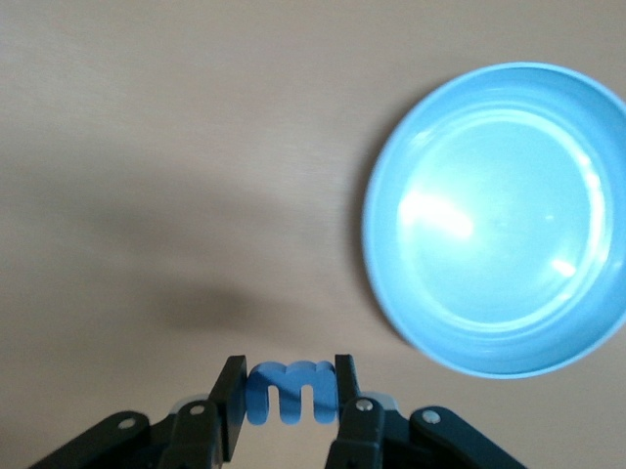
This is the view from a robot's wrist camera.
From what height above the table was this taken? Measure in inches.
~9.6 inches
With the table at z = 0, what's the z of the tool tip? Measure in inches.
~3.3 inches
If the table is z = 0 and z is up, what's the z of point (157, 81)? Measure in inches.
~0.0 inches
